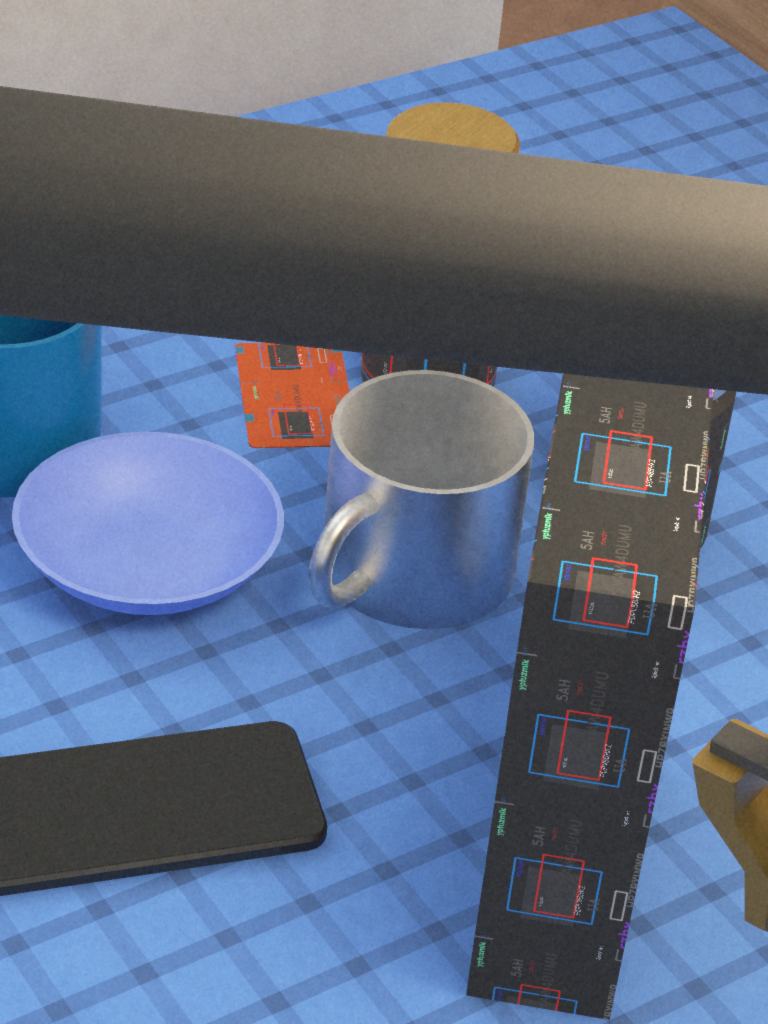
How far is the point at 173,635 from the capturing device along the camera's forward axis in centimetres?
108.8

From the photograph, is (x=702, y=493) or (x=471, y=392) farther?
(x=471, y=392)

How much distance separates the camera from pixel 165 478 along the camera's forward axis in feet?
3.775

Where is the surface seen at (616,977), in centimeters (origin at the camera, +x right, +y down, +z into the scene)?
(8.7, 17.3, 92.3)

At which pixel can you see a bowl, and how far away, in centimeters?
[148, 521], 114.1 centimeters

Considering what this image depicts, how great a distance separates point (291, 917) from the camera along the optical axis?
967 mm

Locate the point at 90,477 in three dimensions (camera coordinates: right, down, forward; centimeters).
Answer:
(-13.5, -1.6, 114.2)

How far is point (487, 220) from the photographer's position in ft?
1.897

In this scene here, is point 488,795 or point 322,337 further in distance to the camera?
point 488,795

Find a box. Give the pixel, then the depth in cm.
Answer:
[592,691], 83.7 cm

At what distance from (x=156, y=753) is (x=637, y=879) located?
0.228 meters

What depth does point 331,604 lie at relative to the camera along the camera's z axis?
1.074 metres

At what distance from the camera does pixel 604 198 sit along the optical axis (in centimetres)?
59.1

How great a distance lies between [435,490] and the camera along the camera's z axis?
3.466 feet

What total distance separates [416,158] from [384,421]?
1.812 ft

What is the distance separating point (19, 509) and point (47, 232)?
0.560 meters

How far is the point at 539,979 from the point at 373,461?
299 millimetres

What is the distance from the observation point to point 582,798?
2.850 ft

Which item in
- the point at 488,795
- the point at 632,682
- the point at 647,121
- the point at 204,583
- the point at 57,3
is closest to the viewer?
the point at 632,682
